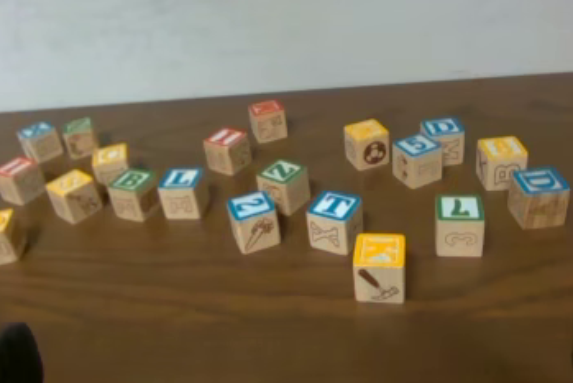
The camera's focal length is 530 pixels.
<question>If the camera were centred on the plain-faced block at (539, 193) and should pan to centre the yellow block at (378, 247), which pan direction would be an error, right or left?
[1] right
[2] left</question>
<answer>1</answer>
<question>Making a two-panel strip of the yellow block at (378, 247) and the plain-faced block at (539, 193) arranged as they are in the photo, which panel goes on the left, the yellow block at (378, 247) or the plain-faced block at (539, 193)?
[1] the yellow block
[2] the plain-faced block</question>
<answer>1</answer>
